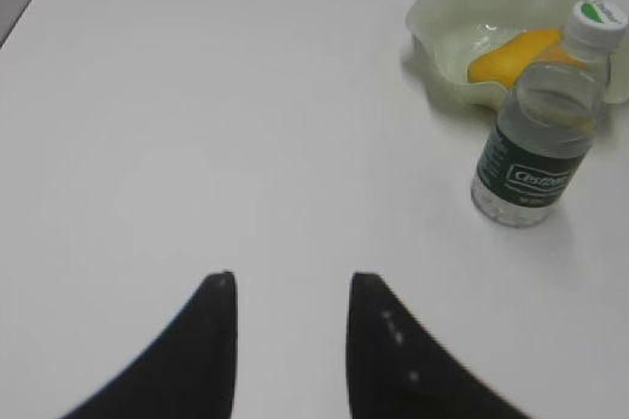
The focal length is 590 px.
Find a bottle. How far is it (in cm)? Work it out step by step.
Pixel: (539, 141)
Endpoints: (498, 222), (608, 2)
Apparent size = √((608 - 498)² + (222 - 2)²) = 246 px
Actual size ≈ 17.0 cm
Depth = focal length · actual size / apparent size = 590 · 17.0 / 246 = 40.8 cm
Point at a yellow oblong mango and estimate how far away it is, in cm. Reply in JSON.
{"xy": [501, 64], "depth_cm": 51.5}
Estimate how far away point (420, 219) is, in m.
0.448
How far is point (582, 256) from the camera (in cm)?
43.3
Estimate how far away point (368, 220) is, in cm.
44.4
